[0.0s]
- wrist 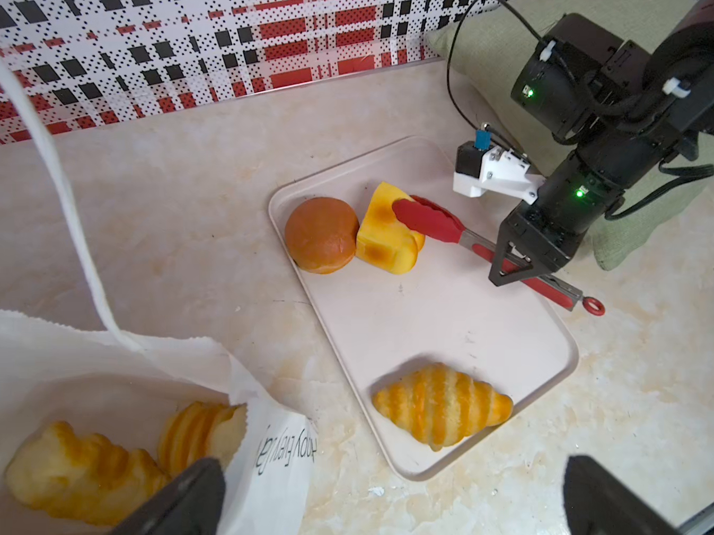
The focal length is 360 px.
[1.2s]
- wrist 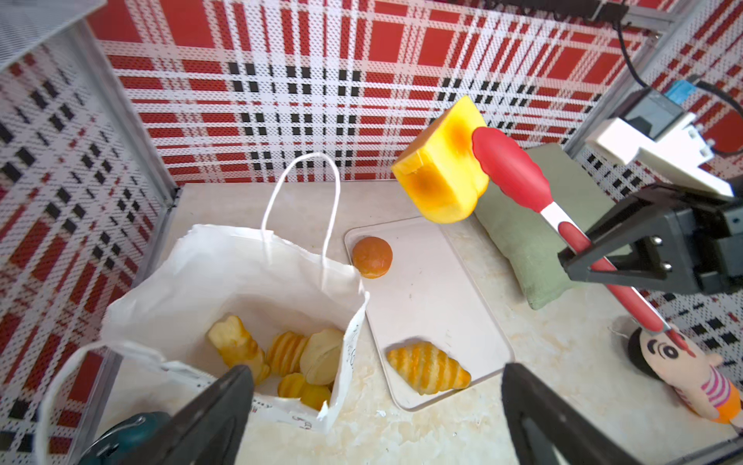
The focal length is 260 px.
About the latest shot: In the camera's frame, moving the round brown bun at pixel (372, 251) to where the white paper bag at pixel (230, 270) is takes 19.1 centimeters left, 0.8 centimeters down and 22.3 centimeters back.
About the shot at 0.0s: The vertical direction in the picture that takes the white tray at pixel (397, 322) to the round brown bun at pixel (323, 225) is up.
